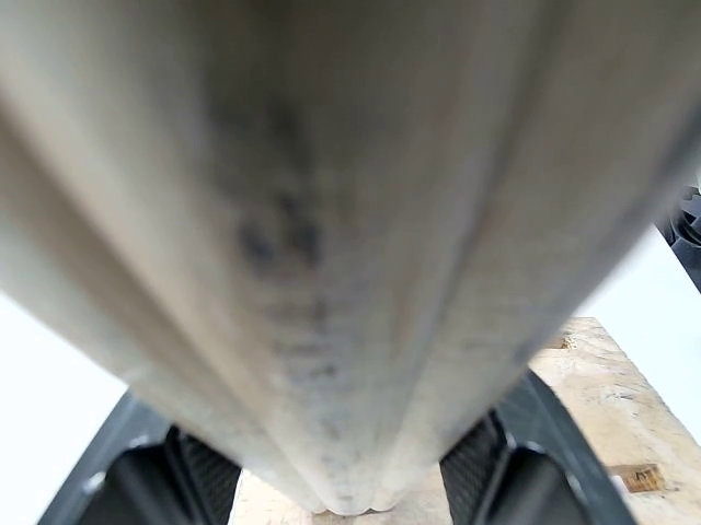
Comparing how far the spot at 666,499 and the spot at 518,238 are from the camera, the nearer is the spot at 518,238.
In the real scene, the spot at 518,238 and the spot at 644,416 are separated by 119 millimetres, point to point.
How much farther the spot at 644,416 is than the spot at 336,80 from the camera: 82 millimetres.
The spot at 127,171 lies at roughly 34 millimetres from the camera.
The image puts the spot at 276,131 at a depth of 31 millimetres.
The distance from the camera to the spot at 356,280 is 39 millimetres.
